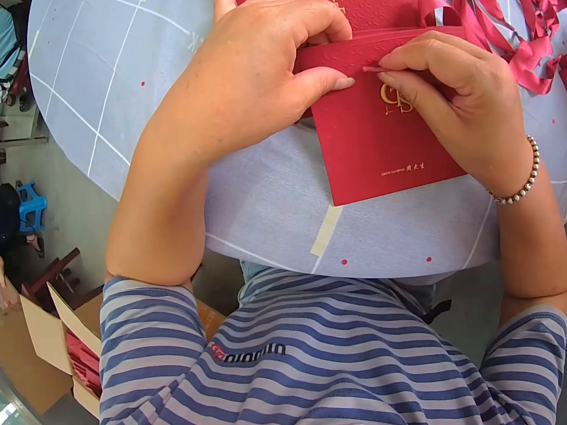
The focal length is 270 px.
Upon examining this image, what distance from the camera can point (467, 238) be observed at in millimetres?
229

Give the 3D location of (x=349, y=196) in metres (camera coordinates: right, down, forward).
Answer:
(0.059, -0.014, 0.232)

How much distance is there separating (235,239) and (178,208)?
0.095m

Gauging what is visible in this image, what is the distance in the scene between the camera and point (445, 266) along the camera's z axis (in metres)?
0.239

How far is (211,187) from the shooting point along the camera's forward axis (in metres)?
0.252

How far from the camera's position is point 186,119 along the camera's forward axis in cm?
11.9

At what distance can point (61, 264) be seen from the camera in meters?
1.393

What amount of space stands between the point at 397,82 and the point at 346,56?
0.128 ft

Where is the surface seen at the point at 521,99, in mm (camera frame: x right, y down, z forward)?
(259, -117, 178)

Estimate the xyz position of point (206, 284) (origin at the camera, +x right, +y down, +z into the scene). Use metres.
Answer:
(-0.389, 0.372, 1.281)

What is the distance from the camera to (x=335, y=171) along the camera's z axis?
21.8 centimetres

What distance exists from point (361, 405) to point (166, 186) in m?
0.208

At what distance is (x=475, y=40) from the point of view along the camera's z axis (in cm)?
16.2

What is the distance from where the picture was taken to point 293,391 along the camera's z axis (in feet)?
0.584

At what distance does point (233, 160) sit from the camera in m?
0.242
